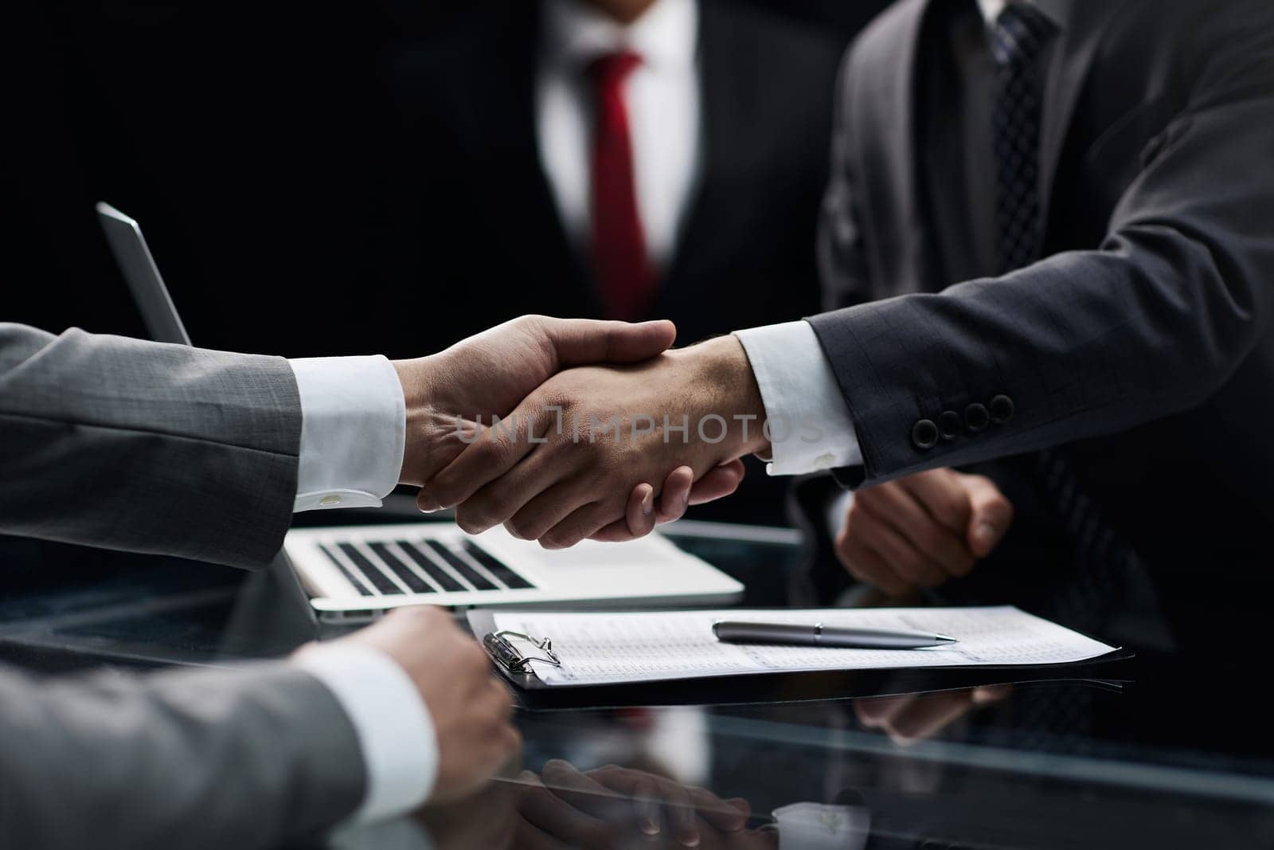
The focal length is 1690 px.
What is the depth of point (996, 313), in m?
0.945
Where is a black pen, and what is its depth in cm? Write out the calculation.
Position in the image: (825, 635)
Edge pixels: (713, 630), (955, 643)
Apparent size = √((955 - 713)² + (643 - 630)²) = 242 px
Real size ≈ 12.1 cm
Depth = focal length · real size / apparent size = 1690 · 12.1 / 242 = 84.5 cm
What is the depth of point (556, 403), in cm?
94.1
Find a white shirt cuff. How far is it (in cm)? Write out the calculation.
Position in the image: (381, 726)
Edge pixels: (344, 643), (417, 807)
Apparent size = √((417 - 344)² + (807 - 643)²) = 180 px
Real size ≈ 6.7 cm
Depth = focal length · real size / apparent size = 1690 · 6.7 / 180 = 62.9 cm
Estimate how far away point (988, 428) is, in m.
0.942
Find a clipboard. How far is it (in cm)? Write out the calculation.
Position in the image: (762, 686)
Edge pixels: (492, 665), (1129, 681)
Apparent size = √((1129 - 492)² + (681 - 665)²) = 637 px
Real size ≈ 29.8 cm
Depth = focal length · real size / apparent size = 1690 · 29.8 / 637 = 79.1 cm
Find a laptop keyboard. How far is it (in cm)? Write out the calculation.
Position in the image: (420, 567)
Edge pixels: (329, 560), (533, 585)
Apparent size = √((533 - 329)² + (585 - 560)²) = 206 px
Real size ≈ 12.2 cm
Depth = focal length · real size / apparent size = 1690 · 12.2 / 206 = 100.1 cm
